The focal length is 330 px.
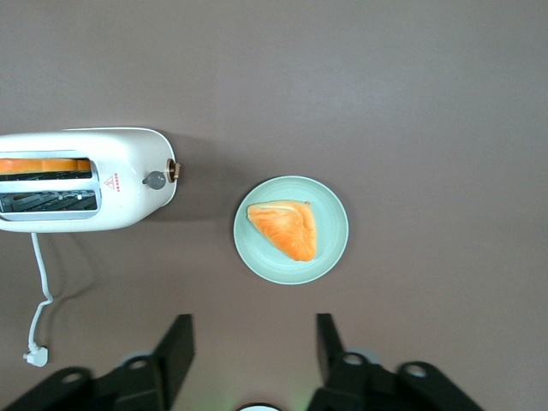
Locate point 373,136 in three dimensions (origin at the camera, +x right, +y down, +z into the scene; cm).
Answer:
(16.4, -11.9, 56.3)

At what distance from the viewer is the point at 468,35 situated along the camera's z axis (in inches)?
20.67

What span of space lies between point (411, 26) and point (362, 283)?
1.476ft

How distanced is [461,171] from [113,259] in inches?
25.69

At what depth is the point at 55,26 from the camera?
0.520 m

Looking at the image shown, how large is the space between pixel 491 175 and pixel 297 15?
431 mm

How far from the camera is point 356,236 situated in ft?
1.985

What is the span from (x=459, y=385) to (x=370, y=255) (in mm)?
358

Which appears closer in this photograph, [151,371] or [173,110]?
[151,371]

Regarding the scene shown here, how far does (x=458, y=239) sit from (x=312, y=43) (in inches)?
17.09

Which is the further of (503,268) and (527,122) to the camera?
(503,268)

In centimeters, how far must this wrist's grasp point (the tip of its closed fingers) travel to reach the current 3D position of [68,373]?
7.8

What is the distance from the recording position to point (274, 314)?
25.30 inches

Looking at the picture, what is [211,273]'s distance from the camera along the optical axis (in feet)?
2.041

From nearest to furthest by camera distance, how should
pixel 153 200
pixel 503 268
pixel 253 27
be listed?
pixel 153 200 → pixel 253 27 → pixel 503 268

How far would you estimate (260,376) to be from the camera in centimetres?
67.6

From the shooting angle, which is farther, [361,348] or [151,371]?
[361,348]

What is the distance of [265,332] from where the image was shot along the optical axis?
65.2 centimetres

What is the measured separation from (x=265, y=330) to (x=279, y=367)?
0.303ft

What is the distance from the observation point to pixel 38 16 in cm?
51.7

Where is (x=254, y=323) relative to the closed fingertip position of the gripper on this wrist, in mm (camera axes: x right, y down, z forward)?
(-35, 177, 492)

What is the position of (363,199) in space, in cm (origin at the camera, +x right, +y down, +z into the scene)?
(15.3, -1.3, 58.8)

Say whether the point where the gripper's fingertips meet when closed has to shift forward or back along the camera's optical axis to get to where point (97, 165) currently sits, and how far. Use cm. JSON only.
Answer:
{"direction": "forward", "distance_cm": 25.5}

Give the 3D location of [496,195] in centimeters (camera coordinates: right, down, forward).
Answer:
(39.3, -1.9, 58.8)

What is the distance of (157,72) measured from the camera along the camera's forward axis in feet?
1.762

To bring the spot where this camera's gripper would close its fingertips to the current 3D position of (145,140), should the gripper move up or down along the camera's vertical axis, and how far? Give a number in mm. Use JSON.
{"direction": "up", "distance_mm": 148}

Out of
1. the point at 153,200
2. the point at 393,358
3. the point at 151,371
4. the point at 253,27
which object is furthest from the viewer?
the point at 393,358
